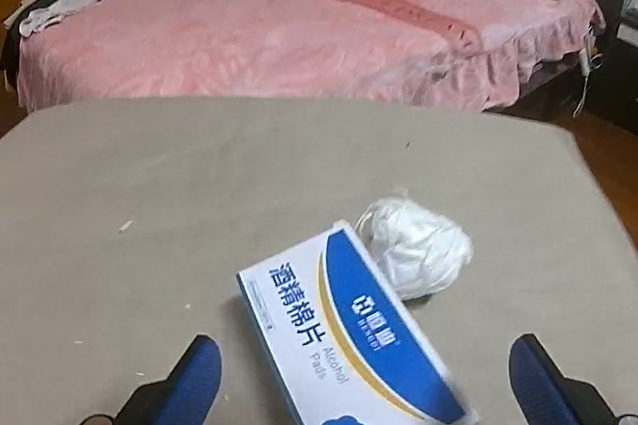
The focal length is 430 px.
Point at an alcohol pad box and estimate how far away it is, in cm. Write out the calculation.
Position in the image: (355, 357)
Edges: (284, 395), (413, 319)
Size in the image = √((413 − 284)² + (395 − 319)²) = 150 px
Real size ≈ 5.4 cm
Distance = focal length × real size ÷ size in the image = 430 × 5.4 ÷ 150 = 15.5 cm
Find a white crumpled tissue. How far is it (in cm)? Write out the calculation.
Position in the image: (418, 245)
Edges: (387, 197), (447, 287)
Size in the image = √((447 − 387)² + (287 − 197)²) = 108 px
Real size ≈ 5.2 cm
Distance = focal length × real size ÷ size in the image = 430 × 5.2 ÷ 108 = 20.7 cm
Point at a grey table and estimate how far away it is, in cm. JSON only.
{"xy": [84, 229], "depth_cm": 23.4}
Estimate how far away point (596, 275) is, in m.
0.24
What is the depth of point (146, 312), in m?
0.20
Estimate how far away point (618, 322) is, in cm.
20.8
